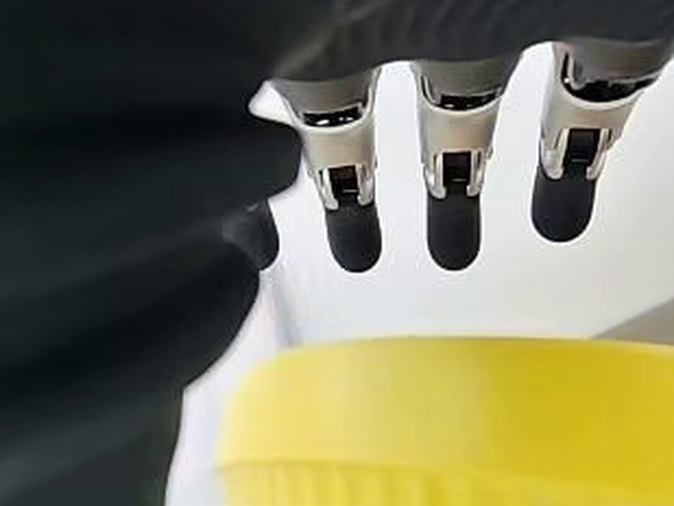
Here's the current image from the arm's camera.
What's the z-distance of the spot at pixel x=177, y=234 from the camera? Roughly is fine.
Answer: 65 mm
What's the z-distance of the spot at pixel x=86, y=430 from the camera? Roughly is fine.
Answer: 65 mm
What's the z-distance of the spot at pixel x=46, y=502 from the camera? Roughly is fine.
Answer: 67 mm
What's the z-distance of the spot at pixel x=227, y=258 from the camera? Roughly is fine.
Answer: 75 mm
